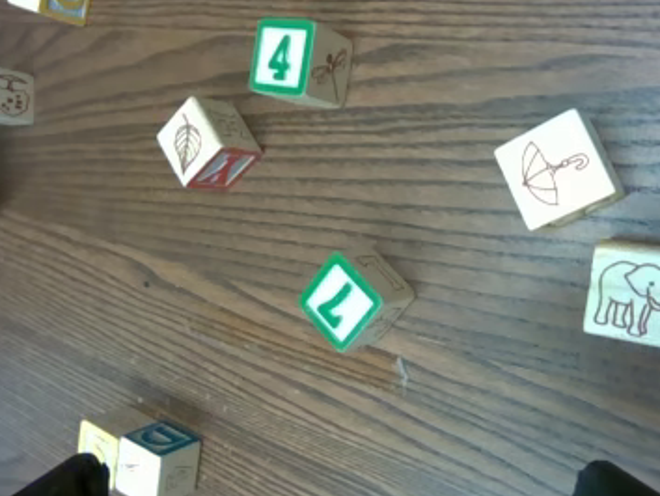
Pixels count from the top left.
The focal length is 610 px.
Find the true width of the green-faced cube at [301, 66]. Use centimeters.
4.0
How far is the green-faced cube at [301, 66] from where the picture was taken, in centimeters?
24.0
